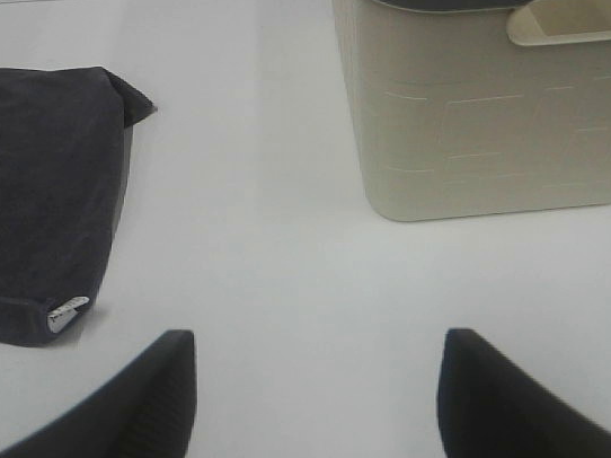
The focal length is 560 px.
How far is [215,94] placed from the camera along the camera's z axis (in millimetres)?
485

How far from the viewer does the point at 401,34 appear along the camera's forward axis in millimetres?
281

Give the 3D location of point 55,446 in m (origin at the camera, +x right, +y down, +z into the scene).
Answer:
(-0.033, 0.028, 0.075)

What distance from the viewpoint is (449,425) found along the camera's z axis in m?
0.113

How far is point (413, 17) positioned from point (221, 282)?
0.657ft

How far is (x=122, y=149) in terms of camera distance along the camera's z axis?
44.5cm

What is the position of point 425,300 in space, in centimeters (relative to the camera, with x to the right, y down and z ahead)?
(7.7, 4.6, 36.0)

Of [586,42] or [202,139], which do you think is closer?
[586,42]

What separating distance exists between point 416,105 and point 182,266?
0.184 metres

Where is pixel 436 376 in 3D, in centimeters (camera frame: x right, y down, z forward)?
(7.7, 8.6, 32.9)

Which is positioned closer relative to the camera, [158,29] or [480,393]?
[480,393]

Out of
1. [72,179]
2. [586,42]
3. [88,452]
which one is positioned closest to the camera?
[88,452]

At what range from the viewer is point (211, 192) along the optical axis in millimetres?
418

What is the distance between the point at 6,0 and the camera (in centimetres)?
57.2

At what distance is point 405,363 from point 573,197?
170 mm

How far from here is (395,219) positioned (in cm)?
39.6

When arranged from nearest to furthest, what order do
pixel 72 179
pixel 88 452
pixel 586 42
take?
pixel 88 452
pixel 586 42
pixel 72 179

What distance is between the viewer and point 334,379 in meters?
0.329

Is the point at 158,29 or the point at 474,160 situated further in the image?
the point at 158,29

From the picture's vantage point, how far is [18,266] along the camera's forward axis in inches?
15.46

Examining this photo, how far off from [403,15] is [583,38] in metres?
0.089

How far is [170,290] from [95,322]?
48 millimetres

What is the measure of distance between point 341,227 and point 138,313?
0.478 ft
